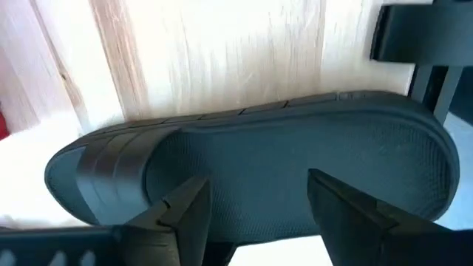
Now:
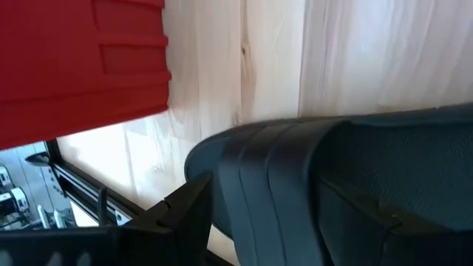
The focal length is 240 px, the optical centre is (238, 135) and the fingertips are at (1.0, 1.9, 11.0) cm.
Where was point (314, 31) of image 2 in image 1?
[114, 59]
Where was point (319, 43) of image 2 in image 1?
[122, 68]
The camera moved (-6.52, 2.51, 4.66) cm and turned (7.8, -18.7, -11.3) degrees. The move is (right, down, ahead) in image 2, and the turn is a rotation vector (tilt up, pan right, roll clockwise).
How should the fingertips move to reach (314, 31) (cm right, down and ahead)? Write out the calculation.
Same point in image 1: (114, 59)
Lens distortion: small
With the camera's turn undone = (114, 59) rotated by (-7.8, 18.7, 11.3) degrees = (215, 86)
Shift in x = 215 - 314 = -99 px
Pixels from centre = 215 - 238 = -23 px
Depth = (focal length × move right - pixels from centre × move ahead) / shift = (240 × (-6.52) - (-23) × 4.66) / (-99) = (-1564.8 - (-107.18)) / (-99) = -1457.62 / (-99) = 14.7 cm
Right of the camera = (x - centre x) × depth / focal length = (314 - 238) × 14.7 / 240 = 4.7 cm
Down from the camera = (y - centre y) × depth / focal length = (31 - 135) × 14.7 / 240 = -6.4 cm
From the fingertips = (right, down, depth) - fingertips = (4.7, -6.4, 14.7) - (1.0, 1.9, 11.0) = (3.7, -8.3, 3.7) cm
If I closed now, would that point be between the fingertips? no
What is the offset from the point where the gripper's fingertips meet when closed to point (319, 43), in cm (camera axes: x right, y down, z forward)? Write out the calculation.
Same point in image 1: (122, 68)
Lens distortion: small
With the camera's turn undone = (122, 68) rotated by (-7.8, 18.7, 11.3) degrees = (220, 95)
Shift in x = 220 - 319 = -99 px
Pixels from centre = 220 - 238 = -18 px
Depth = (focal length × move right - pixels from centre × move ahead) / shift = (240 × (-6.52) - (-18) × 4.66) / (-99) = (-1564.8 - (-83.88)) / (-99) = -1480.92 / (-99) = 15.0 cm
Right of the camera = (x - centre x) × depth / focal length = (319 - 238) × 15.0 / 240 = 5.1 cm
Down from the camera = (y - centre y) × depth / focal length = (43 - 135) × 15.0 / 240 = -5.8 cm
From the fingertips = (right, down, depth) - fingertips = (5.1, -5.8, 15.0) - (1.0, 1.9, 11.0) = (4.1, -7.7, 4.0) cm
If I closed now, would that point be between the fingertips? no
